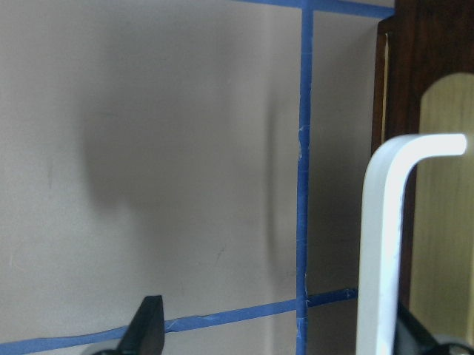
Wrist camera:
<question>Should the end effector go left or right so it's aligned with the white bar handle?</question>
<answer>Right</answer>
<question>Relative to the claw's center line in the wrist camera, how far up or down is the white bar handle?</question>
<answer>Up 2.6 inches</answer>
